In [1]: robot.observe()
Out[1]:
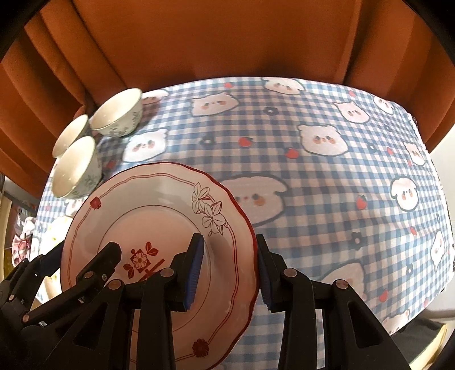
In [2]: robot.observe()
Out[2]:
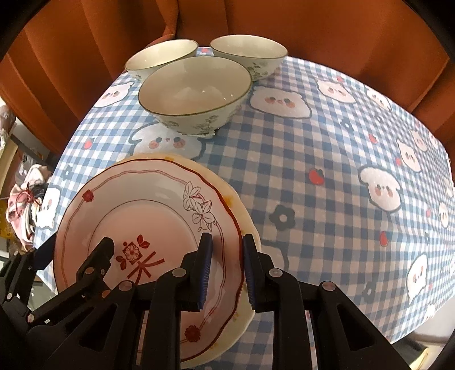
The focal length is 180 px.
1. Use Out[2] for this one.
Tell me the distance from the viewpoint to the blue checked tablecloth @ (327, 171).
The camera is 19.9 centimetres from the blue checked tablecloth @ (327, 171).
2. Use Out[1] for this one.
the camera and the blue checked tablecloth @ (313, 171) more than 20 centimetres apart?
Yes.
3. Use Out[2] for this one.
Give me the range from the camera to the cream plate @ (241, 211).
It's roughly 13.4 centimetres from the lens.
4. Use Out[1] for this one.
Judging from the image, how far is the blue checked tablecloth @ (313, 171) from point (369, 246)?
About 15.0 centimetres.
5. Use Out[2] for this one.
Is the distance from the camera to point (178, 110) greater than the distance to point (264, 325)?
Yes.
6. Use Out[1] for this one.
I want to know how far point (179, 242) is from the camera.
Point (179, 242) sits about 13.4 centimetres away.
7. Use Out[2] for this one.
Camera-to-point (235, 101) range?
It's 14.3 centimetres away.
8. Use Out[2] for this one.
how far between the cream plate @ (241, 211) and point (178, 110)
Approximately 14.8 centimetres.
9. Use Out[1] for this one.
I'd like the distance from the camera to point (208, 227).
I'd estimate 12.7 centimetres.
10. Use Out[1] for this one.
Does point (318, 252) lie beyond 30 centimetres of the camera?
No.
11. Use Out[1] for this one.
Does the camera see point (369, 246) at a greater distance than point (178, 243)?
Yes.
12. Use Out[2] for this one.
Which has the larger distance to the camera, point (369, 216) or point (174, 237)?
That would be point (369, 216).
